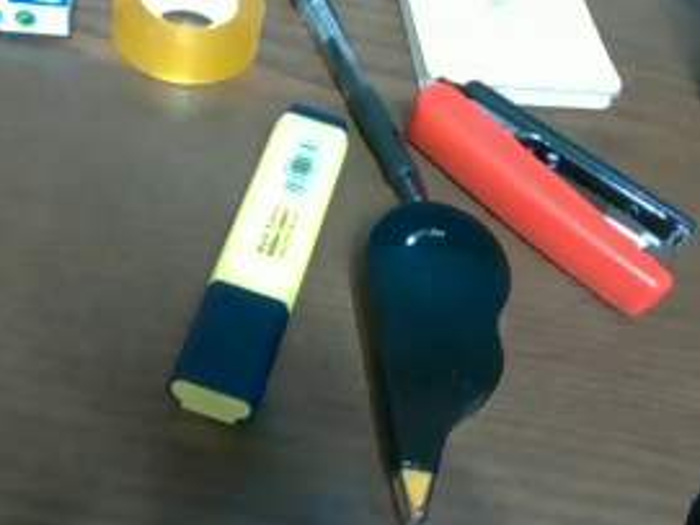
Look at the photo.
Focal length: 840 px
I'm wondering whether the yellow highlighter is less wide than 2 inches. yes
How far does the camera sit from the yellow highlighter? Give it in inches. No need to be exact. Leave out the unit. 9
Between the yellow highlighter at column 226, row 360 and the black pen at column 375, row 125, what's the distance? Give it in inches. No need to be exact. Leave out the unit. 4
